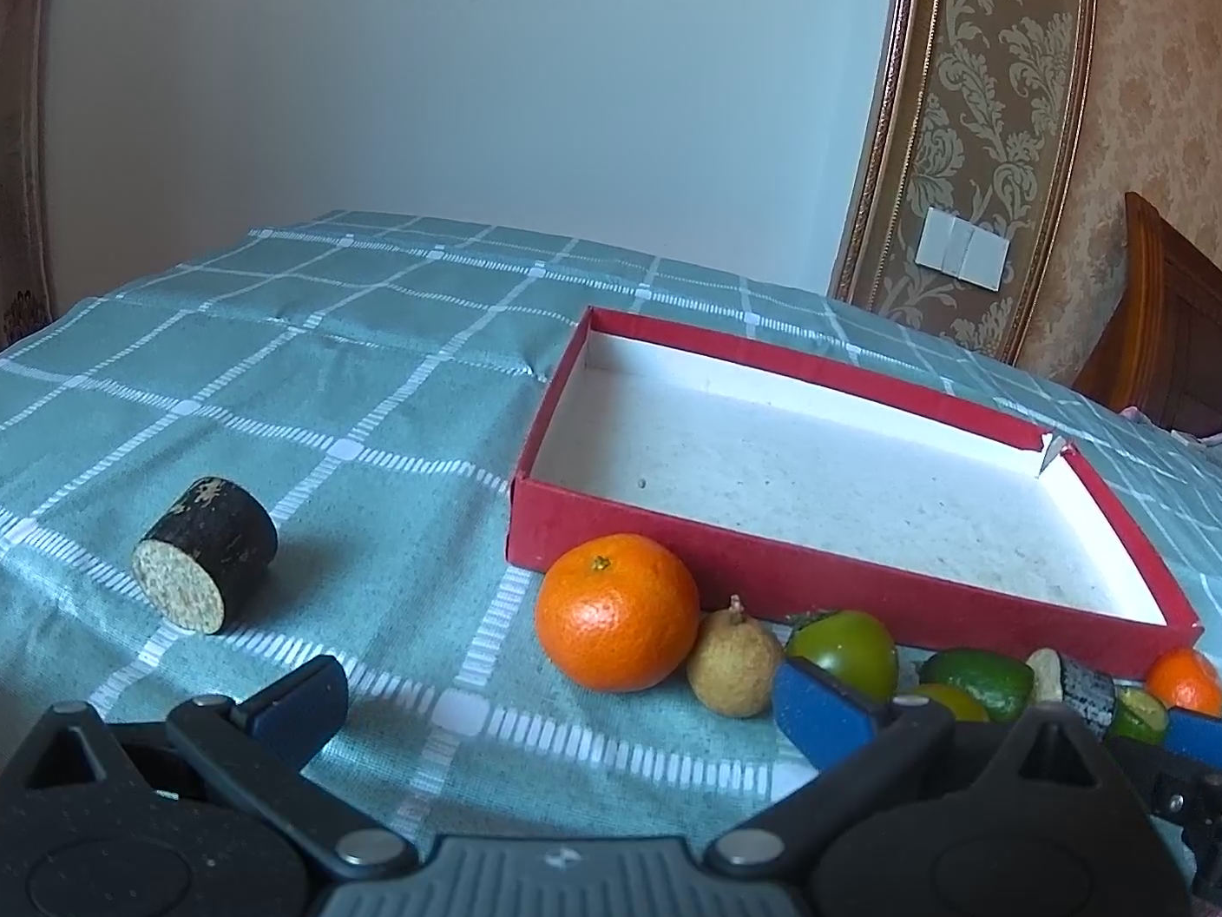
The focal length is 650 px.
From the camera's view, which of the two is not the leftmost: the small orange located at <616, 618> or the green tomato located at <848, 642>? the green tomato
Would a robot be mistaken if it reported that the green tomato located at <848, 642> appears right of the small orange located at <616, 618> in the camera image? no
